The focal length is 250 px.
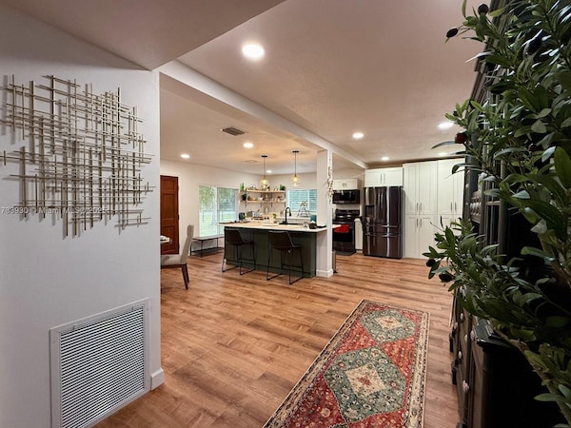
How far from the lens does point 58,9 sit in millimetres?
1215

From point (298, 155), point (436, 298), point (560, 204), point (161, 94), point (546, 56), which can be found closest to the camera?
point (560, 204)

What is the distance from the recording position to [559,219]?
0.43m

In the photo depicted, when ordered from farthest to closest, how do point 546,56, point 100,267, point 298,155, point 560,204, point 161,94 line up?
point 298,155 > point 161,94 > point 100,267 > point 546,56 > point 560,204

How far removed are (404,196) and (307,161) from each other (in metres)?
2.62

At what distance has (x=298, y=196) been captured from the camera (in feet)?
29.3

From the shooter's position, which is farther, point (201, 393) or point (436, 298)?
point (436, 298)

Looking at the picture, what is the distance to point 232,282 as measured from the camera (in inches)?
171

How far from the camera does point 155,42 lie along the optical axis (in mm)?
1445

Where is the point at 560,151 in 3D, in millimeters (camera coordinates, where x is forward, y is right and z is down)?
(395, 448, -102)

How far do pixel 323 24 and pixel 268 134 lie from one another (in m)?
2.57

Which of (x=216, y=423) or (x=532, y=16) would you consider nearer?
(x=532, y=16)

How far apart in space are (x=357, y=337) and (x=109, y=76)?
2.97m

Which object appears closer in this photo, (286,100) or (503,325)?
(503,325)

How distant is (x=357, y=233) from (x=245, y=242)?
3.39m

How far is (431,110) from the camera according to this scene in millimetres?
2994

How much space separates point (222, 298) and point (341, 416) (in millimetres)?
2422

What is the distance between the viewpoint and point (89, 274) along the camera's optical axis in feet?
4.98

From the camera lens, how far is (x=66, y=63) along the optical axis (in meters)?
1.40

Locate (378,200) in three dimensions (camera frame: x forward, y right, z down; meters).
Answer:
(6.19, 2.34, -0.35)

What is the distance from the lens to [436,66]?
2.04 m

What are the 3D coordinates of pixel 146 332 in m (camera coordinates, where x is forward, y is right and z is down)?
(1.79, -0.99, 0.84)

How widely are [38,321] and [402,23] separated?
272 centimetres
